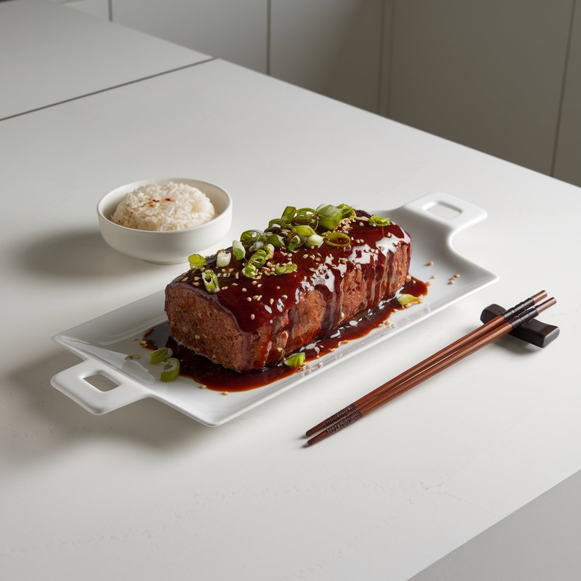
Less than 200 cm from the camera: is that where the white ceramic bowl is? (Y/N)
Y
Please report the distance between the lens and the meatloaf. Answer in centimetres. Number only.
91.2
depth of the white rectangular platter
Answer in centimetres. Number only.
87.6
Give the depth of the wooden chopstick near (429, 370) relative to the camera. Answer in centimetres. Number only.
92.5
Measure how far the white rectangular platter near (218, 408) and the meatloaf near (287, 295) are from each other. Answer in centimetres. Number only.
9.9
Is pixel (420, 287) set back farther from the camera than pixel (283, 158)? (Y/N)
N
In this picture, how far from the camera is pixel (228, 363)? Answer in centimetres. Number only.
91.1
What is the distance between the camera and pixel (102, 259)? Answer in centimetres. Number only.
110.3
